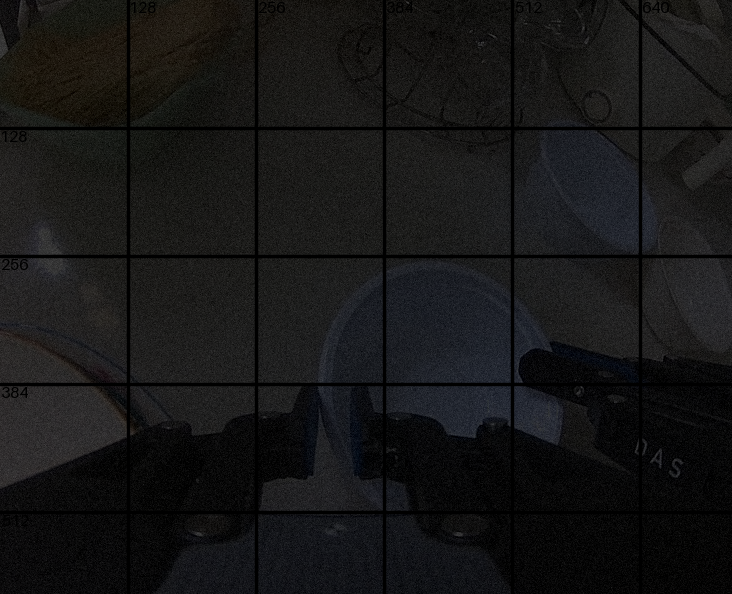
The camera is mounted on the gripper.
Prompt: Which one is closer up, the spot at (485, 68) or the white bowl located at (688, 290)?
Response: the spot at (485, 68)

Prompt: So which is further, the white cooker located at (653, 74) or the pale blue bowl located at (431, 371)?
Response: The white cooker is deeper.

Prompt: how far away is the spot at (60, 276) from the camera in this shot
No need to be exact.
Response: Depth: 20 centimeters.

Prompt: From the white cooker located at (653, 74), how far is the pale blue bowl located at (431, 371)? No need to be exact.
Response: The distance is about 36 centimeters.

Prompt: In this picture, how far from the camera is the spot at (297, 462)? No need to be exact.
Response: Roughly 10 centimeters from the viewpoint.

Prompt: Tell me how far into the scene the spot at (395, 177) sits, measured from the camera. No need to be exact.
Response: About 29 centimeters.

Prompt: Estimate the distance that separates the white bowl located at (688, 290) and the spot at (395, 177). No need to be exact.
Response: About 29 centimeters, straight-line.

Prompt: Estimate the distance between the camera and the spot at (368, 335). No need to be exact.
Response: Somewhere near 20 centimeters.

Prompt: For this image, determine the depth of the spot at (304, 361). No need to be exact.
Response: Maybe 22 centimeters.

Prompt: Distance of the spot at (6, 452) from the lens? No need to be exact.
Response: The spot at (6, 452) sits about 15 centimeters away.

